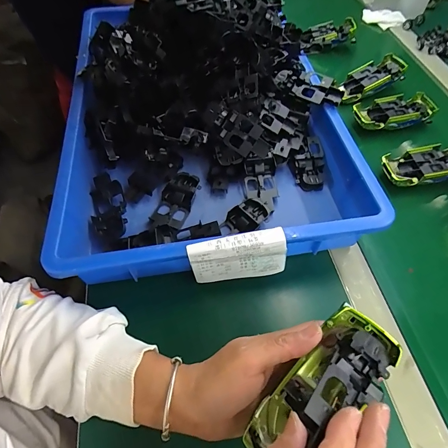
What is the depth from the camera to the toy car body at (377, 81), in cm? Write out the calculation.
Edge pixels: (341, 101), (407, 66)
Real size parallel to the image plane ≈ 14.0 cm
Size in pixels = √((407 − 341)² + (101 − 66)²) = 75 px
Focal length ≈ 310 px
Distance from the camera = focal length × real size ÷ size in pixels = 310 × 14.0 ÷ 75 = 57.9 cm
